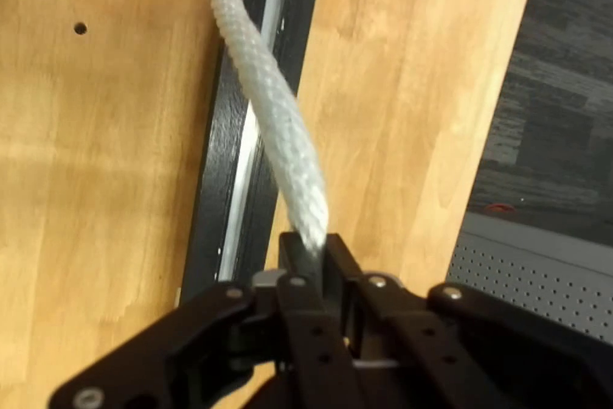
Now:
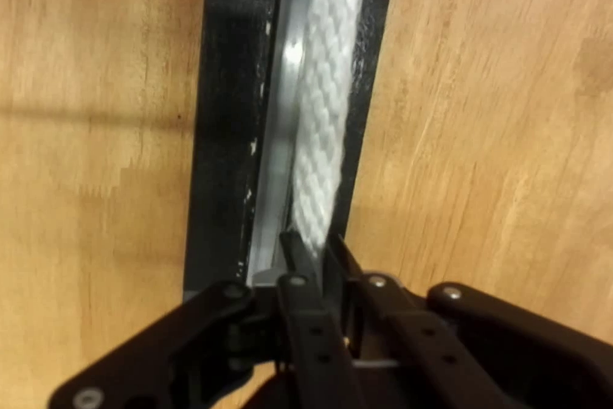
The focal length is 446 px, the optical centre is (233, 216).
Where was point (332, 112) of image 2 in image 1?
hidden
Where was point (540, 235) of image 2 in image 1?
hidden
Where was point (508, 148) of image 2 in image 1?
hidden
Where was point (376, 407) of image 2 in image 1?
on the gripper
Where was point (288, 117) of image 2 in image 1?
hidden
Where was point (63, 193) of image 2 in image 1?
[90, 321]
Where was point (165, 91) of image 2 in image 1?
[154, 264]
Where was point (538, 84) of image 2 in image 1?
hidden
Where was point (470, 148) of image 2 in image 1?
hidden
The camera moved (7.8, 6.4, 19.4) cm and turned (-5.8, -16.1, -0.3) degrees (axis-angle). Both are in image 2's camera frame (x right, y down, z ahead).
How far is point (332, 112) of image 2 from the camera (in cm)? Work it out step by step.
Match in image 1: hidden, so can't triangulate
Estimated depth: about 14.8 cm
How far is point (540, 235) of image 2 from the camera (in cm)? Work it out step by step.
Match in image 1: hidden, so can't triangulate
Estimated depth: about 26.4 cm
